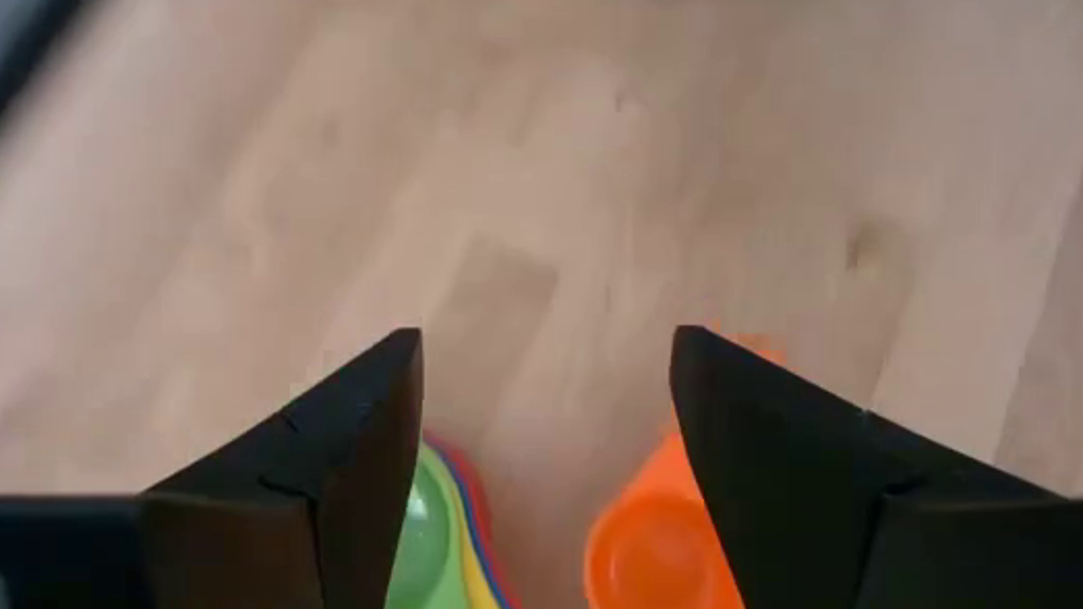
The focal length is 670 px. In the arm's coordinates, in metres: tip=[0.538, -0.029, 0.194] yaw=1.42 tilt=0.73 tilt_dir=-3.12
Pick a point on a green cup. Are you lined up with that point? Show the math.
Green cup: pixel (427, 531)
Where the gripper would land, going straight down: (586, 451)
Gap right in the picture ≈ -0.054 m
Gap up in the picture ≈ -0.029 m
Picture right, in the arm's axes = (cos(yaw), sin(yaw)) = (cos(1.42), sin(1.42)) = (0.150, 0.989)
Picture up, in the arm's axes = (-sin(yaw), cos(yaw)) = (-0.989, 0.150)
Move = gap right × picture right + gap up × picture up = -0.054 × (0.150, 0.989) + (-0.029) × (-0.989, 0.150) = (0.021, -0.058) m
Target = tip + move = (0.538, -0.029) + (0.021, -0.058) = (0.559, -0.087) m
Distance to move = √(0.021² + (-0.058)²) = 0.062 m
Lined up (within 0.02 m)? 0.062 ≥ 0.02, so no
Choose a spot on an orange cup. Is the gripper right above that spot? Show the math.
Orange cup: pixel (657, 543)
Where the gripper would land, going straight down: (586, 451)
Gap right in the picture ≈ 0.026 m
Gap up in the picture ≈ -0.036 m
Picture right, in the arm's axes = (cos(yaw), sin(yaw)) = (cos(1.42), sin(1.42)) = (0.150, 0.989)
Picture up, in the arm's axes = (-sin(yaw), cos(yaw)) = (-0.989, 0.150)
Move = gap right × picture right + gap up × picture up = 0.026 × (0.150, 0.989) + (-0.036) × (-0.989, 0.150) = (0.040, 0.020) m
Target = tip + move = (0.538, -0.029) + (0.040, 0.020) = (0.578, -0.009) m
Distance to move = √(0.040² + 0.020²) = 0.045 m
Lined up (within 0.02 m)? 0.045 ≥ 0.02, so no
